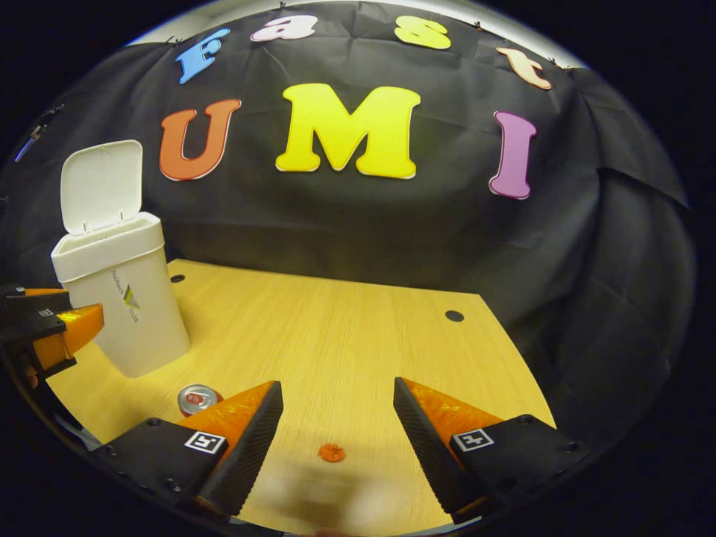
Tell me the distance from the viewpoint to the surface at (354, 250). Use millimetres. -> 628 millimetres
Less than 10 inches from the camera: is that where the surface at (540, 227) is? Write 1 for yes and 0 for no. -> 0
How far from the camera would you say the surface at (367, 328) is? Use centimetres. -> 46.7 centimetres
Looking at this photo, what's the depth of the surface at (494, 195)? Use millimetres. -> 536 millimetres
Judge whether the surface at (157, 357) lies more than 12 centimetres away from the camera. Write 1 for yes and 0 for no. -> 1
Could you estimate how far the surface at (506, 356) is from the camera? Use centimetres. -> 39.6 centimetres
